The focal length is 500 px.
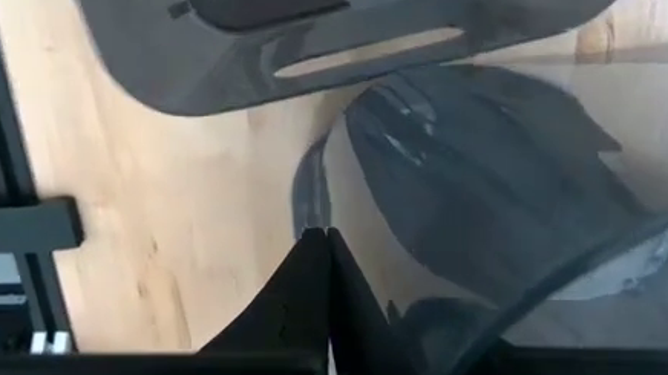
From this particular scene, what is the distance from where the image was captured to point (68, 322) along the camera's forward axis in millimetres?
254

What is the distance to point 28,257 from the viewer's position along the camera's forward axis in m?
0.234

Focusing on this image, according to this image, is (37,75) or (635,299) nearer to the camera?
(37,75)

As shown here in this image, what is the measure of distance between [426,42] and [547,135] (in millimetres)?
71

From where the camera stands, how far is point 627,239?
25.2cm

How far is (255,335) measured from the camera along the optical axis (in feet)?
0.202

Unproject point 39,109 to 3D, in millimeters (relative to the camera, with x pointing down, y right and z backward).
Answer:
(-34, -130, -205)

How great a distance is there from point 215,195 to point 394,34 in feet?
0.354

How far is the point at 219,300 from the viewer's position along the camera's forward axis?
25.6 centimetres

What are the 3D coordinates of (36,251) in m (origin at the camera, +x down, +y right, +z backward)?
(0.031, -0.144, -0.228)

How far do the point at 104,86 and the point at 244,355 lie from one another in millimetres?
199

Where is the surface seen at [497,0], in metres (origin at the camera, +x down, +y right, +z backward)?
(-0.075, 0.065, -0.201)

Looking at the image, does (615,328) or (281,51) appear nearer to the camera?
(281,51)

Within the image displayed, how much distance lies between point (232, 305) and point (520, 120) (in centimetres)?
16.6

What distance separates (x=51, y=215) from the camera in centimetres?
22.1

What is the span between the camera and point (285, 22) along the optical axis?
0.649 feet

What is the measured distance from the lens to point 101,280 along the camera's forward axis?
24.5 cm

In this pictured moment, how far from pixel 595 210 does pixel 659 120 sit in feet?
0.157

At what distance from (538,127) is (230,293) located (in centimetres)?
16.7

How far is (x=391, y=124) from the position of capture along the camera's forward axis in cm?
22.0

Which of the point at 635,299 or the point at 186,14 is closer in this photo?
the point at 186,14
